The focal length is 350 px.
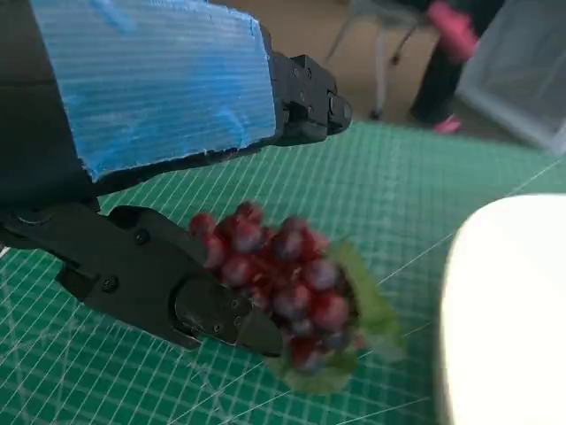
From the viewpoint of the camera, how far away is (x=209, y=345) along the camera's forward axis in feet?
0.69

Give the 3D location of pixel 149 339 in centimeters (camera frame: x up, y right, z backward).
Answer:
(-7.7, -8.2, -21.3)

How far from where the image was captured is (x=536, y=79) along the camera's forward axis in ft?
5.11

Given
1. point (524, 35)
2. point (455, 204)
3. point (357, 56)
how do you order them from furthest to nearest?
point (357, 56) → point (524, 35) → point (455, 204)

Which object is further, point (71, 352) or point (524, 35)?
point (524, 35)

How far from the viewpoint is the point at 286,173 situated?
12.76 inches

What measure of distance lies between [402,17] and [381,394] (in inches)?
61.47

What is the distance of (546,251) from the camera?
0.742 ft

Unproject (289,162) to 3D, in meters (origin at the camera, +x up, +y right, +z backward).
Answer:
(0.050, 0.008, -0.336)

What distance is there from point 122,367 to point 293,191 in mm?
185

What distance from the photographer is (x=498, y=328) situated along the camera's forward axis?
213 millimetres

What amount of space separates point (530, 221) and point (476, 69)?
6.322ft

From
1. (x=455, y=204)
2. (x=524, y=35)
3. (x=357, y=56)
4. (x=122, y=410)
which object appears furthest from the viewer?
(x=357, y=56)

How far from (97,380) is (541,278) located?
287 millimetres

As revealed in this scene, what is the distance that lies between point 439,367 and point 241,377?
0.11 m

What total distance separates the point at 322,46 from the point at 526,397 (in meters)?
2.50

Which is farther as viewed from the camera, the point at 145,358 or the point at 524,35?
the point at 524,35

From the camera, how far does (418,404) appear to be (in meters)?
0.19

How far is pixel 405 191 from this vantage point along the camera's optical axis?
1.026ft

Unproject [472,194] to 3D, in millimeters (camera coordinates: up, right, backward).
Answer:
(18, 172, -311)

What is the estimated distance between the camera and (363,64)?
216.4 centimetres

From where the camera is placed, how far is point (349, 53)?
90.17 inches

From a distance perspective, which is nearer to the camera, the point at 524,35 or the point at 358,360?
the point at 358,360
